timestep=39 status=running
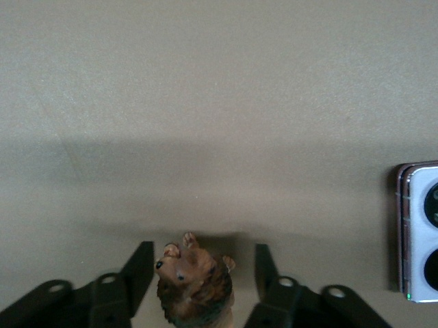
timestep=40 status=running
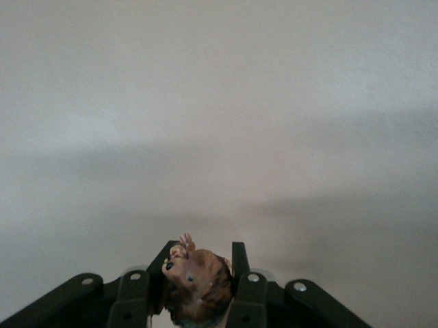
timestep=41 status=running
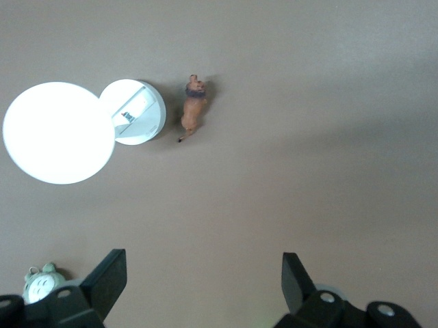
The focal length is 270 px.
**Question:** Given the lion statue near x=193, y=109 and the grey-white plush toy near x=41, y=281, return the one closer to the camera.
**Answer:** The lion statue.

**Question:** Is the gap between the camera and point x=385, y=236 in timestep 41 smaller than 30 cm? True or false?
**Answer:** False.

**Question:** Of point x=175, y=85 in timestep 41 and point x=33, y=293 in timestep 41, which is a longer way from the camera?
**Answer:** Point x=33, y=293 in timestep 41.

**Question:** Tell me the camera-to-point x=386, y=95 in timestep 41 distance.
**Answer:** Around 47.2 cm.

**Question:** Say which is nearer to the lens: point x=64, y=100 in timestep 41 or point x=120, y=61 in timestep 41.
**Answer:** Point x=64, y=100 in timestep 41.

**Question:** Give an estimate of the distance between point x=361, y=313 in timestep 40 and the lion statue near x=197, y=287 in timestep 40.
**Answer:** Around 22.6 cm.

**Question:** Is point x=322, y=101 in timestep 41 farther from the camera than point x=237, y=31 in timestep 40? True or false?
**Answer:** True.

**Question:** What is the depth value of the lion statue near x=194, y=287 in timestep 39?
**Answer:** Around 11.3 cm.

